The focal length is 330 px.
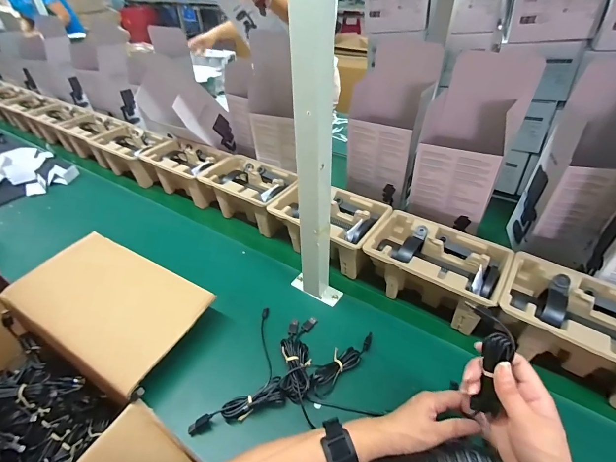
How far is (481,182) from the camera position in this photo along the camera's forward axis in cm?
61.8

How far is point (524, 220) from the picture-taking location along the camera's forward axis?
0.687 metres

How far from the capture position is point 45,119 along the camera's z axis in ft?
3.709

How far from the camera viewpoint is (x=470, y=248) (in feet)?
1.953

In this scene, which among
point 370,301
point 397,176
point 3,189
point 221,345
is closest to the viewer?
point 221,345

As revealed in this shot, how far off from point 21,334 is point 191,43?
47.79 inches

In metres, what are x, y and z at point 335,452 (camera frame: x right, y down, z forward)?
(0.032, 0.256, 0.378)

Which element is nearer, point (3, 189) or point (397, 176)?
point (397, 176)

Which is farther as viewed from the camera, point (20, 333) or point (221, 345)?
point (20, 333)

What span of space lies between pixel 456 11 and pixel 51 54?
144.8 centimetres

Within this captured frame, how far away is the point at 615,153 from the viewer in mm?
605

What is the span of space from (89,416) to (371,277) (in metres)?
0.608

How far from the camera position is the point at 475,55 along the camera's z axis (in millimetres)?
612

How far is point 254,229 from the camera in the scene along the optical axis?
81.6 centimetres

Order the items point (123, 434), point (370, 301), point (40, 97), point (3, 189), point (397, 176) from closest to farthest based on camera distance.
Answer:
1. point (123, 434)
2. point (370, 301)
3. point (397, 176)
4. point (3, 189)
5. point (40, 97)

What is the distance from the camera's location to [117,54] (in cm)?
109.1

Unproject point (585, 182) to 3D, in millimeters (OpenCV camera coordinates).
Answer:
(489, -85, 577)

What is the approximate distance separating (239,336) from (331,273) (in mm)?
220

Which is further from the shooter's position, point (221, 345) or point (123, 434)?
point (221, 345)

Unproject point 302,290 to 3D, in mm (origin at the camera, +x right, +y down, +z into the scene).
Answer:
(-11, 118, 647)

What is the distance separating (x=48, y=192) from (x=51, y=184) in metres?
0.027

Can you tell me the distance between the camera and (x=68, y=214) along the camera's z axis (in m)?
0.868

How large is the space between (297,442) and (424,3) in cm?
91.5
